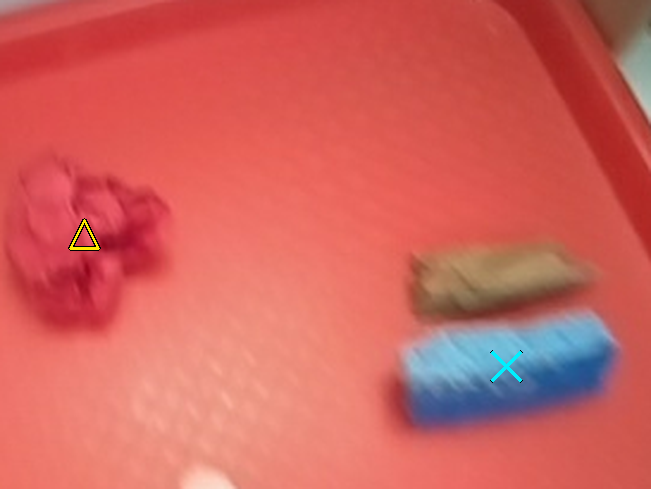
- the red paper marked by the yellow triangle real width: 0.052 m
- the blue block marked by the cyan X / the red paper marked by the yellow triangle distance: 0.152 m
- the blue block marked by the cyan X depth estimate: 0.267 m
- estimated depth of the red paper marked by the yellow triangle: 0.274 m
